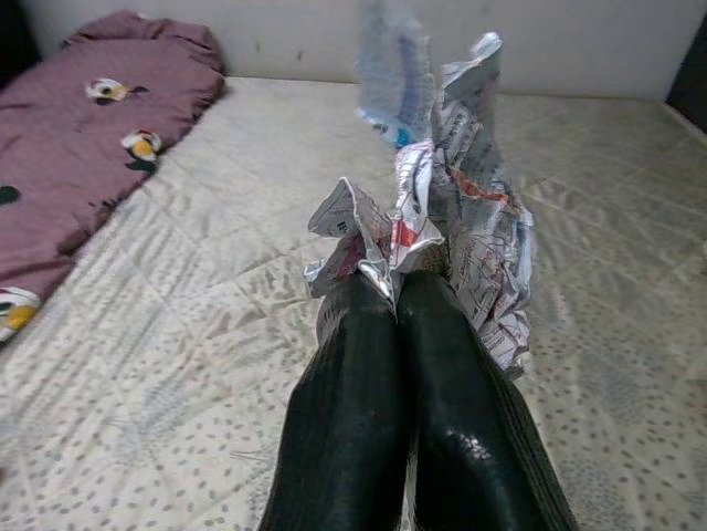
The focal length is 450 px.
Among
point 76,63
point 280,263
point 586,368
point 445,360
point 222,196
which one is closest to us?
point 445,360

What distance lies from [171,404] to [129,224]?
1.231ft

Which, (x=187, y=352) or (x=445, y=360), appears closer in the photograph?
(x=445, y=360)

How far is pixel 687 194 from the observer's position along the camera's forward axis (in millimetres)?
859

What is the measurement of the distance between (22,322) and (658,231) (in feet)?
3.21

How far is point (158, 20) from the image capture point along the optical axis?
47.75 inches

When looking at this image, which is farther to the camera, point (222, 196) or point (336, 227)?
point (222, 196)

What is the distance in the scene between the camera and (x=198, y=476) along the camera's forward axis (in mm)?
440

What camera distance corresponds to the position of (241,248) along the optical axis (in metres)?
0.70

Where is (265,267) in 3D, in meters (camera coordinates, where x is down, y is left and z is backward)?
(0.006, 0.132, -0.672)

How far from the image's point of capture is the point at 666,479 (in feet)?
1.47

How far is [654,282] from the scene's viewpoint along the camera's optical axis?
0.67 m

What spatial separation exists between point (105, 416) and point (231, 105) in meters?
0.84

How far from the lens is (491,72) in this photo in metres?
0.12

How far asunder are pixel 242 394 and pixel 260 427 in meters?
0.05

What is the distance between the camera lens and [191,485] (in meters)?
0.43

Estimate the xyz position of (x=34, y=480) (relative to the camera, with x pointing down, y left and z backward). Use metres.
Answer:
(0.209, 0.308, -0.436)
